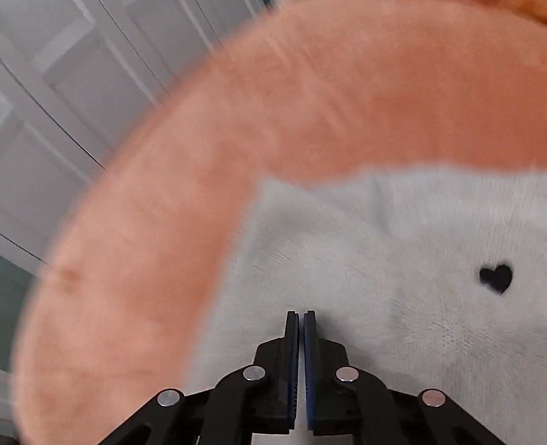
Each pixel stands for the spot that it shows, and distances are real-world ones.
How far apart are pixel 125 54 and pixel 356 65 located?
96.3 centimetres

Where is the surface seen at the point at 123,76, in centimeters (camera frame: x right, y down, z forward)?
(-57.1, -55.0, 82.9)

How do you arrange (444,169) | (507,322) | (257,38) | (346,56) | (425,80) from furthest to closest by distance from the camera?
(257,38) > (346,56) > (425,80) > (444,169) > (507,322)

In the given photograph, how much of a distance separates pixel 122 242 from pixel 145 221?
0.106 ft

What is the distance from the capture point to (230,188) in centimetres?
21.5

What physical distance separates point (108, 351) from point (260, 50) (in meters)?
0.424

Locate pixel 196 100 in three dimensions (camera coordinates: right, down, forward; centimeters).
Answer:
(-10.5, -16.2, 33.6)

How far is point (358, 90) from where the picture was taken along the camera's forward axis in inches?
9.12

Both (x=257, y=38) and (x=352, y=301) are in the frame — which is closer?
(x=352, y=301)

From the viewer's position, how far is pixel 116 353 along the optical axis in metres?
0.173

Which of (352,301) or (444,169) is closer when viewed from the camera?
(352,301)

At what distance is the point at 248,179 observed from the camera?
0.213 meters

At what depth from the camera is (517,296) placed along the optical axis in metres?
0.099

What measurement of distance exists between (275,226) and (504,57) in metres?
0.341

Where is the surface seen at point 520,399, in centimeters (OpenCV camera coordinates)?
(11.8, 8.4, 7.3)

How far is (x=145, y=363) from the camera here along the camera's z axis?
0.161m

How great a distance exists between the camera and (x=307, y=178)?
0.192m

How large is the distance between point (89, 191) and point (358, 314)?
38.0 cm

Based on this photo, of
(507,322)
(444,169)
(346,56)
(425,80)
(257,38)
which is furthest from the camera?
(257,38)

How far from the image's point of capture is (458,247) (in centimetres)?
12.7

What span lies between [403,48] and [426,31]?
81mm

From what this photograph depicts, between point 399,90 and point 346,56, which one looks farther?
point 346,56

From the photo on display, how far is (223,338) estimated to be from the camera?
12.9 centimetres
